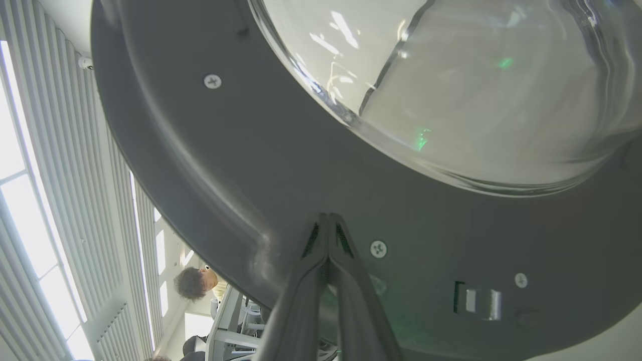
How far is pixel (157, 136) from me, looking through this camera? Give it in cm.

I'd say 9.5 centimeters.

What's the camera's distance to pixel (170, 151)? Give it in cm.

9.5 centimeters, roughly.

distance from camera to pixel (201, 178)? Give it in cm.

9.6 centimeters.

